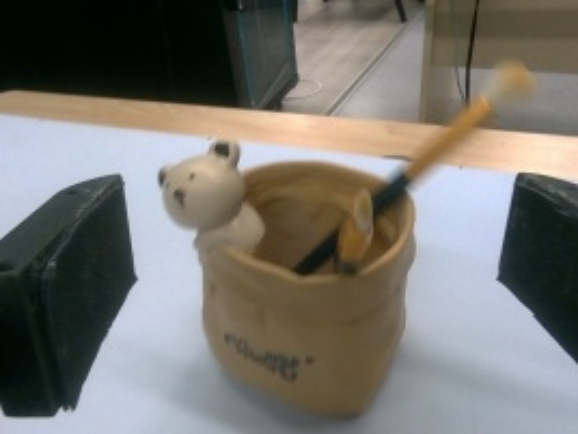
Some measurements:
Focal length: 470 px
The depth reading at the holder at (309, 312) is 14.8 cm.
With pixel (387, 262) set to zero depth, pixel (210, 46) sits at 131.1 cm.
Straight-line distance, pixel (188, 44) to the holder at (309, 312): 140.2 cm.
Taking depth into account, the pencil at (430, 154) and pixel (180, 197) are 8.6 cm apart.
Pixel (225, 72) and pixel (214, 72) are 4.0 cm apart.
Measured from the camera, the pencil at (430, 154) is 16.3 cm away.
